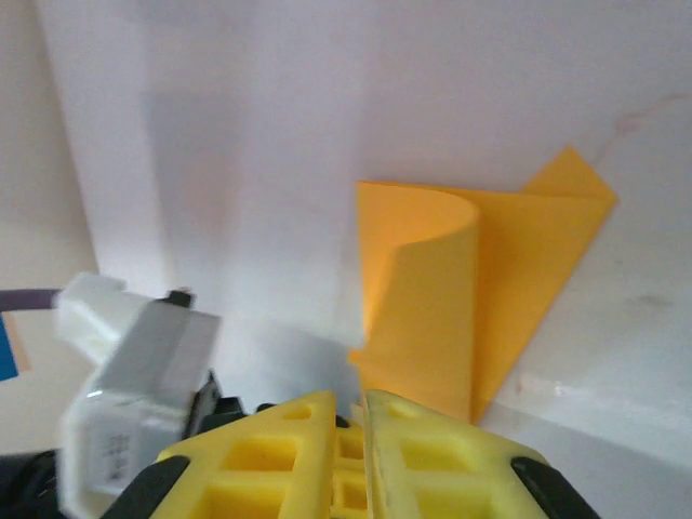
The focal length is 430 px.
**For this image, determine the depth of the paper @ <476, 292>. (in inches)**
5.1

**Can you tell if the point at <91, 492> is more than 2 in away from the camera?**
Yes.

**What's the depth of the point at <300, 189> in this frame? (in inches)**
7.5

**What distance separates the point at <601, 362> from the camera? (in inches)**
4.2

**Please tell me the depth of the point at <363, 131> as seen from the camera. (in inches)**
6.0

